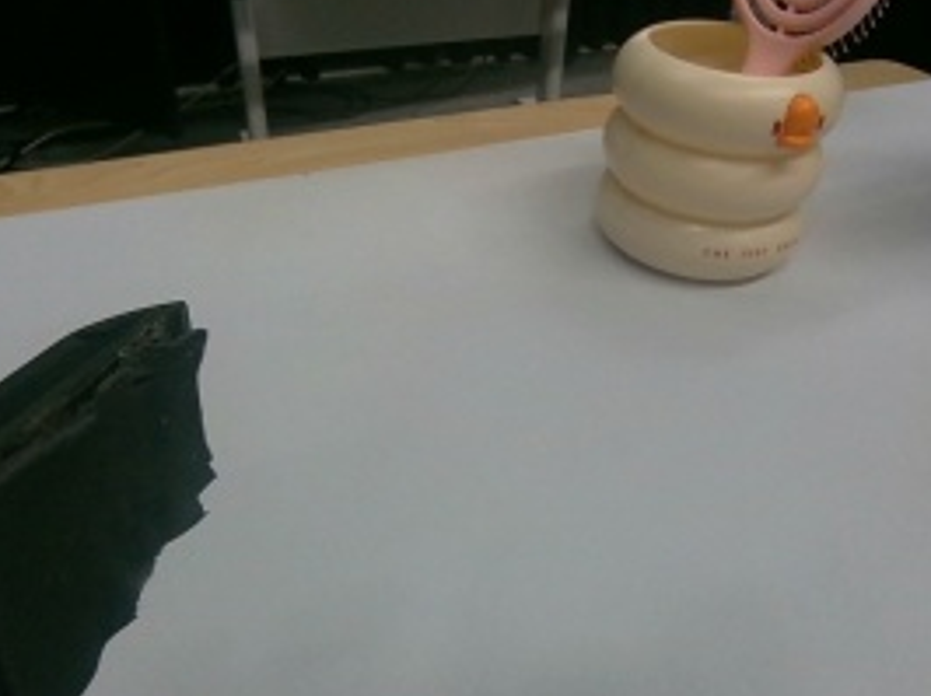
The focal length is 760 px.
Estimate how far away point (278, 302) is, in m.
0.331
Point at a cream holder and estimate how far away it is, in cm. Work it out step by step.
Position in the image: (712, 134)
Edges: (609, 119), (812, 183)
Size in the image = √((812 - 609)² + (183 - 119)²) = 213 px
Physical size ≈ 9.6 cm
Depth = focal length · physical size / size in the image = 760 · 9.6 / 213 = 34.3 cm
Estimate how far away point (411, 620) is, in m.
0.215
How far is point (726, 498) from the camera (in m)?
0.257
